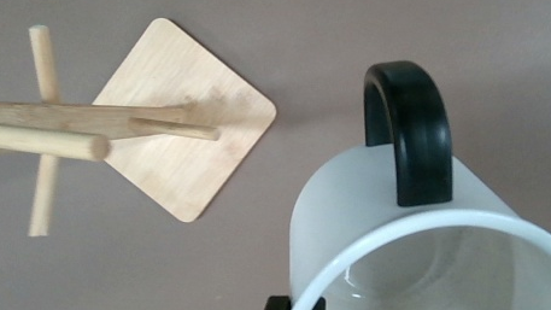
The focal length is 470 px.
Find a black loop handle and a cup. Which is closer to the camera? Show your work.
Black loop handle: pixel (406, 116), depth ≈ 13.0 cm
Cup: pixel (431, 275), depth ≈ 22.3 cm
Depths: 13.0 < 22.3
Answer: black loop handle
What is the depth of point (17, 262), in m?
0.524
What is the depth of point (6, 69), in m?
0.502
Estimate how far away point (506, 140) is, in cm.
49.2
